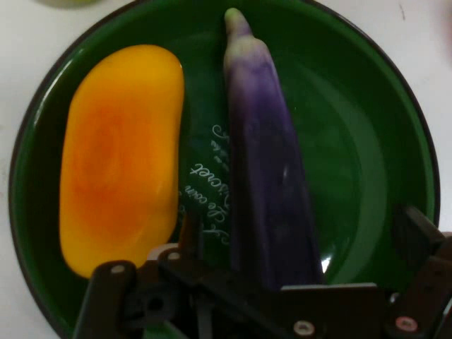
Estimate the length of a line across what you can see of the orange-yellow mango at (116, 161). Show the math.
Physical span ≈ 5.9 cm
Opposite edges: (61, 158), (178, 165)
Apparent span = sqrt((178 - 61)^2 + (165 - 158)^2) = 117 px
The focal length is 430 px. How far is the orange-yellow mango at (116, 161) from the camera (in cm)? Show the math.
Distance from the camera = focal length * physical span / apparent span = 430 * 5.9 / 117 = 21.7 cm
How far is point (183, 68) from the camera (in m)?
0.255
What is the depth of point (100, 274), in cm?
12.6
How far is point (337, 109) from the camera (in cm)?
26.8
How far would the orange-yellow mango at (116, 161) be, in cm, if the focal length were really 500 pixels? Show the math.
Distance from the camera = focal length * physical span / apparent span = 500 * 5.9 / 117 = 25.2 cm
